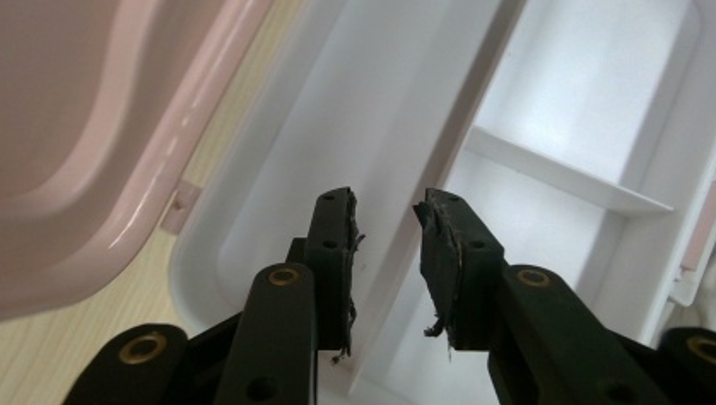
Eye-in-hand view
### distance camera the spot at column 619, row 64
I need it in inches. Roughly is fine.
6 in

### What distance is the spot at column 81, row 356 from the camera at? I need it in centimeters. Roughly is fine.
26 cm

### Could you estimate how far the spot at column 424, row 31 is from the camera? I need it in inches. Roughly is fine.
7 in

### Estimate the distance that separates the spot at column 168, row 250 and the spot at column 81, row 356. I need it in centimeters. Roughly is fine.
10 cm

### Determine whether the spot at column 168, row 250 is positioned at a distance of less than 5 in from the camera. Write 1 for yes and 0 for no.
0

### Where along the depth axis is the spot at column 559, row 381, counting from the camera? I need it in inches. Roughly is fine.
2 in

